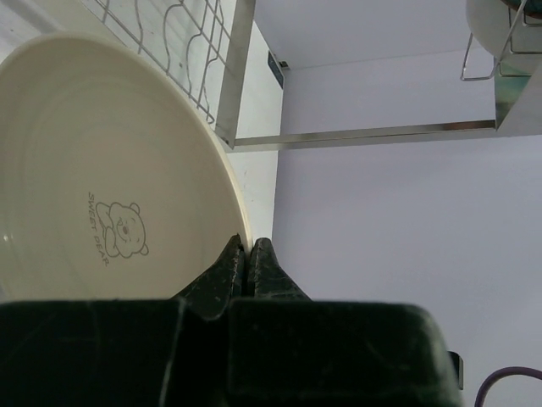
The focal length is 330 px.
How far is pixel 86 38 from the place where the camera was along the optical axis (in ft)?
0.45

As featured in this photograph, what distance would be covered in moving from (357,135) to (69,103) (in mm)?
264

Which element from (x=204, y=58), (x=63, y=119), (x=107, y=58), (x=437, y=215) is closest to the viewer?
(x=107, y=58)

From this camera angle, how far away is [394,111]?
0.75 metres

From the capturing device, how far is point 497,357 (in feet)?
2.00

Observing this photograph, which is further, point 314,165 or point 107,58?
point 314,165

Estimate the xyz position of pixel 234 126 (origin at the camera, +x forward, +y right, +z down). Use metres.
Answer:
(0.395, -0.036, -0.095)

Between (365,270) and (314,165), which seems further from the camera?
(314,165)

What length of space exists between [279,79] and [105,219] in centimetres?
68.8

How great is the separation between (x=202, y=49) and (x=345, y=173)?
42.9 centimetres

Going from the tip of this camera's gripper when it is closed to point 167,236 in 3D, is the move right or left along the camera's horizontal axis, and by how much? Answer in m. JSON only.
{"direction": "left", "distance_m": 0.044}

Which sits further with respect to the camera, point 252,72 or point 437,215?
point 437,215

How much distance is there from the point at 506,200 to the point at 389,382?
774 millimetres

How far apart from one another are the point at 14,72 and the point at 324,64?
2.496 feet

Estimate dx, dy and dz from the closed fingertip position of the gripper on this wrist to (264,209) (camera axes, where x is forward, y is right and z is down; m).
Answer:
(0.554, 0.005, -0.012)

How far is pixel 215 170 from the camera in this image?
0.14m

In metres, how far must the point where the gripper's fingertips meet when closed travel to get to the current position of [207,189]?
0.03

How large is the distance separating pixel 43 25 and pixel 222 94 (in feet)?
0.65

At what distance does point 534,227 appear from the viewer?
24.59 inches

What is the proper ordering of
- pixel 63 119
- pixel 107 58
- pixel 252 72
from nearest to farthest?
pixel 107 58, pixel 63 119, pixel 252 72

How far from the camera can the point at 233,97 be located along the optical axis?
1.332 ft

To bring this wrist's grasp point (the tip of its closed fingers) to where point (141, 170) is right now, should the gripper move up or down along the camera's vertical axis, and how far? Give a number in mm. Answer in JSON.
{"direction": "up", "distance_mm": 35}

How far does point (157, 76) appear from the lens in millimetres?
133

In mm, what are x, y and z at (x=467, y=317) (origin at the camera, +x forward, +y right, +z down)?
(637, 392, 214)

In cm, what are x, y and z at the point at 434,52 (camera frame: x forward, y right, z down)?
(73.2, 37.7, -34.3)

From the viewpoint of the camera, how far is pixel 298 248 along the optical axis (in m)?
0.77

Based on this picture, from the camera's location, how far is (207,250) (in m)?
0.16
